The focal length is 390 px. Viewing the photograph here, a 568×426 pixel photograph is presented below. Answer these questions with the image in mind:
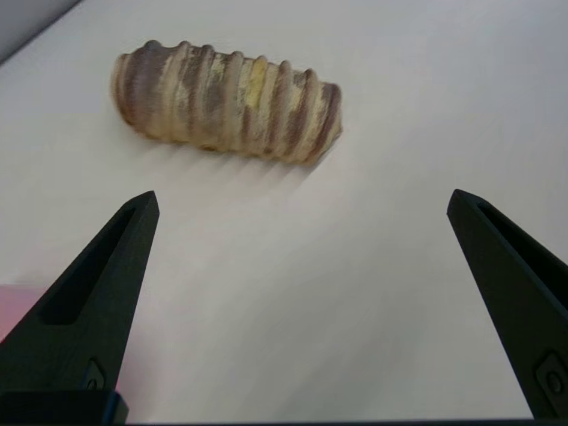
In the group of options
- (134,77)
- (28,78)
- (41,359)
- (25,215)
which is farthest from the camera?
(28,78)

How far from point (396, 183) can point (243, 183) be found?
0.112 m

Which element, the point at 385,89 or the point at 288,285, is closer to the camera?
the point at 288,285

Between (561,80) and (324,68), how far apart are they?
19.5 cm

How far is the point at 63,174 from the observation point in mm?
268

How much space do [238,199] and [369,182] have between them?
96mm

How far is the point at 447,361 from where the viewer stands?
0.863ft

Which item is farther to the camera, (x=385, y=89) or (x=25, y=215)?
(x=385, y=89)

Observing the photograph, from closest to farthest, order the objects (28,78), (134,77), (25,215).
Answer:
(134,77) → (25,215) → (28,78)

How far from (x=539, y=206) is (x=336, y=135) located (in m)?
0.167

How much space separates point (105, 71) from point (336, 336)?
0.833 ft

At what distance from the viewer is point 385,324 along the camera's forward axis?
0.264 metres

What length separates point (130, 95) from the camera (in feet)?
0.788

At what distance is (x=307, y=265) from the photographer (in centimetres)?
26.8

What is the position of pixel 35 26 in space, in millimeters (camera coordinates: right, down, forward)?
(-185, -138, 284)

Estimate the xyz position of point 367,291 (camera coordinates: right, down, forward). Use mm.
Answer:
(58, 54, 268)

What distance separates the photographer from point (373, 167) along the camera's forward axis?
0.287m

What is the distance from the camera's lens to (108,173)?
0.271 metres

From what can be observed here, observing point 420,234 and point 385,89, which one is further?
point 385,89

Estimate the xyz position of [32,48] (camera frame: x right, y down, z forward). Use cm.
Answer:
(-18.8, -12.3, 28.6)

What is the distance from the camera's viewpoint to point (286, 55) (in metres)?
0.301

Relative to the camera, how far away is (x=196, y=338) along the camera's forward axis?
0.253m
